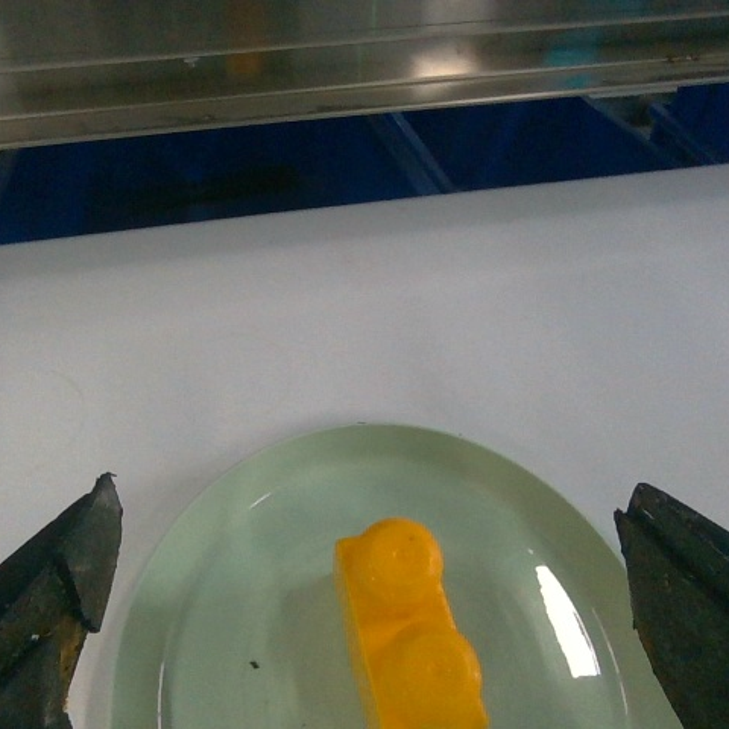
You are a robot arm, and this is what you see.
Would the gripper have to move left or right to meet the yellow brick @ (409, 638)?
right

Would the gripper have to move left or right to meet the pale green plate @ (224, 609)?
left

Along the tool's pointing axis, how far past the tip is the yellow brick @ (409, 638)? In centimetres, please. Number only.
3.3

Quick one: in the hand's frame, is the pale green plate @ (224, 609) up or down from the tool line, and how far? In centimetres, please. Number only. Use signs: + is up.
-11.3

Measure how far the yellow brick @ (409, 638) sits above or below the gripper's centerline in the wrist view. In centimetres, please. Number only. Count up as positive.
-7.7

